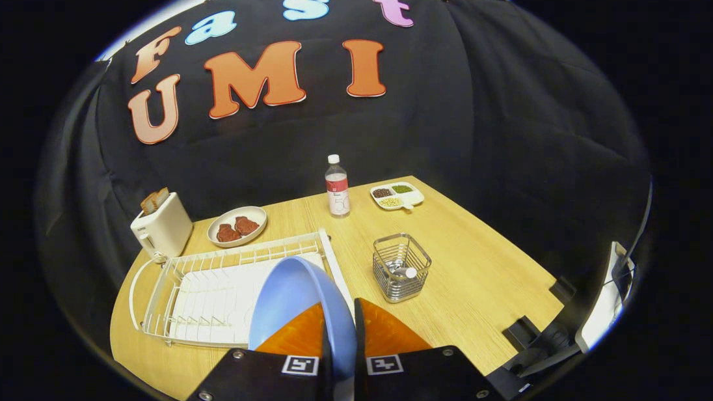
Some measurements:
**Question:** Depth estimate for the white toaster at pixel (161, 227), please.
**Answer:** 14.6 in

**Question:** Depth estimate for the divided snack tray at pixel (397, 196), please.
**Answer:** 25.9 in

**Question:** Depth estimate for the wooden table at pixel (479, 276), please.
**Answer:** 14.0 in

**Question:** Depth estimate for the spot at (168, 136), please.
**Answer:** 20.5 in

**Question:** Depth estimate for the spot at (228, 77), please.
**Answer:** 19.9 in

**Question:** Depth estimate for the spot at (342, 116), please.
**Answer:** 28.0 in

